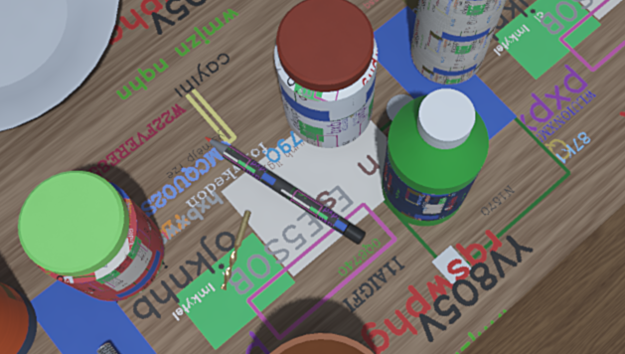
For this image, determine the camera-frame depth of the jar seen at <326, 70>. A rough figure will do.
0.45 m
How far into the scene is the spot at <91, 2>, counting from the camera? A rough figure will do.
0.58 m
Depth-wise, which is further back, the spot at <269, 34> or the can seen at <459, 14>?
the spot at <269, 34>
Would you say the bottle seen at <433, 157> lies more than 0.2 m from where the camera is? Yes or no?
yes
